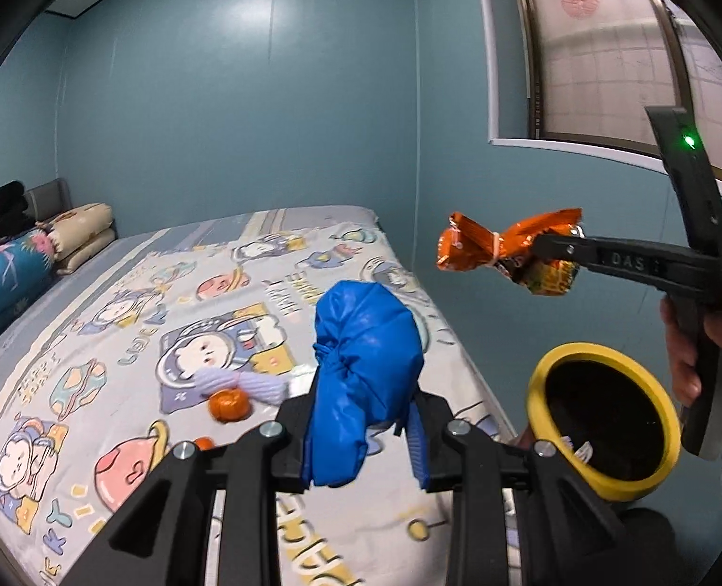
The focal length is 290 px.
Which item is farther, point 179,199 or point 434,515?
point 179,199

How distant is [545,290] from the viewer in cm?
20.7

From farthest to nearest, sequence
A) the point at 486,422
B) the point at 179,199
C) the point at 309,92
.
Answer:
the point at 179,199 > the point at 309,92 > the point at 486,422

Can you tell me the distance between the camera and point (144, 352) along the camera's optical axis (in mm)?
471

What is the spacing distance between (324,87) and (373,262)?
3.969 ft

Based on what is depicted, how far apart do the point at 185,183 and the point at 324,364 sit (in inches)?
72.99

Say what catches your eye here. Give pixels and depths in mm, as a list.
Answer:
- pale purple sock (239, 383): 383 mm
- wrapper (500, 251): 218 mm
- bin (542, 383): 304 mm
- blue bag (362, 378): 89 mm
- bed (126, 312): 606 mm

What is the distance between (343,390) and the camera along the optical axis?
0.088m

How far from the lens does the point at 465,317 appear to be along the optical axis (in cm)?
118.8

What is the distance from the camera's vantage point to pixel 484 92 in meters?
0.782

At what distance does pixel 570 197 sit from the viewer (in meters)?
0.528

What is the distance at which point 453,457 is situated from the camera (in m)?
0.066

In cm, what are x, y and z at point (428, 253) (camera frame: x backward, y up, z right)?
(-160.8, 22.3, 37.9)

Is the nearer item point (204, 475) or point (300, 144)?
point (204, 475)

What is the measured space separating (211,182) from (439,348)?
1.621m

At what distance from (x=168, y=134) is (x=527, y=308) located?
6.617ft

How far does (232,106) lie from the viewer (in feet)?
4.250

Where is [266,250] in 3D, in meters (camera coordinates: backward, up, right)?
(-0.930, 0.145, -0.316)
